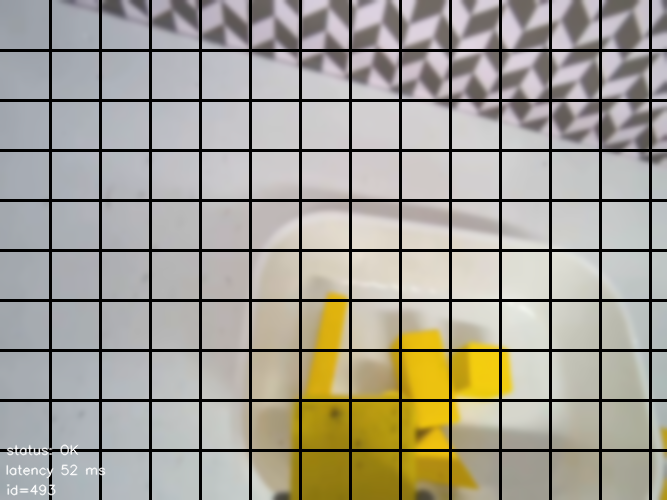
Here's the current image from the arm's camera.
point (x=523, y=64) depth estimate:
37.4 centimetres.
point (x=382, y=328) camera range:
27.4 centimetres.
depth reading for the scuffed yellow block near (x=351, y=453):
7.4 centimetres.
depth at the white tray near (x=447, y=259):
27.4 centimetres.
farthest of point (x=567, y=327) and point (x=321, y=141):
Point (x=321, y=141).
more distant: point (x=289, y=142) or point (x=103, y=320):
Point (x=289, y=142).
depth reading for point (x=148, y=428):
21.8 centimetres.
